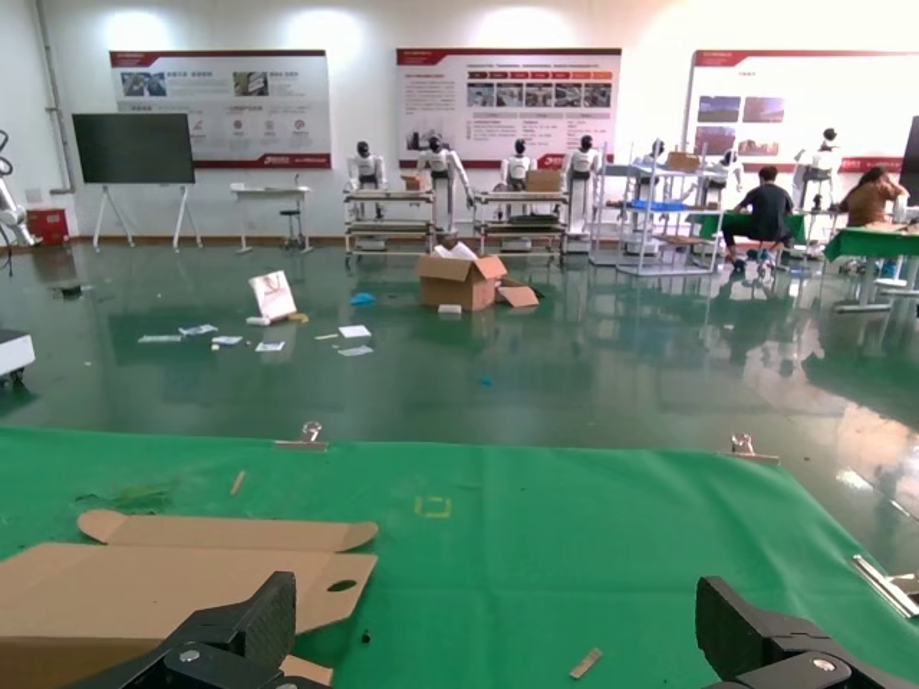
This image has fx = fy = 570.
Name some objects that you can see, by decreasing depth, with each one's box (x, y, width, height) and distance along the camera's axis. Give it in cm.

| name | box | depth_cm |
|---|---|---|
| black stool | [280, 208, 26, 42] | 750.4 |
| white humanoid robot | [349, 141, 39, 79] | 723.8 |
| white humanoid robot | [416, 136, 58, 98] | 722.1 |
| white humanoid robot | [561, 135, 41, 99] | 722.0 |
| white humanoid robot | [500, 139, 37, 79] | 719.7 |
| red box | [27, 208, 42, 37] | 703.1 |
| white metal cart | [474, 191, 95, 67] | 702.9 |
| black display screen | [73, 113, 122, 71] | 695.1 |
| white wall poster | [109, 50, 223, 118] | 695.1 |
| white metal cart | [345, 189, 90, 77] | 687.3 |
| white humanoid robot | [793, 128, 48, 83] | 645.1 |
| open brown cardboard box | [497, 277, 43, 32] | 483.5 |
| open brown cardboard box | [415, 254, 92, 57] | 439.7 |
| metal binder clip | [274, 421, 53, 31] | 78.6 |
| open brown cardboard box | [0, 510, 378, 179] | 41.4 |

